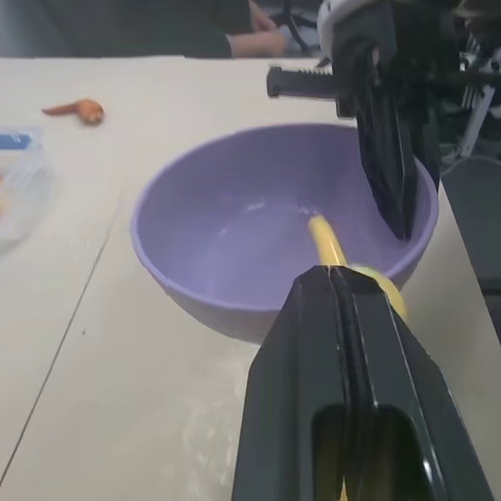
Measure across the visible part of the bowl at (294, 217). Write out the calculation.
Real size ≈ 13.0 cm
Edges: (150, 273), (424, 168)
Apparent size = √((424 - 150)² + (273 - 168)²) = 293 px
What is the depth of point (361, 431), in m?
0.06
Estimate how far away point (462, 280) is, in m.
0.36
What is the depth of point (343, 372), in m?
0.06
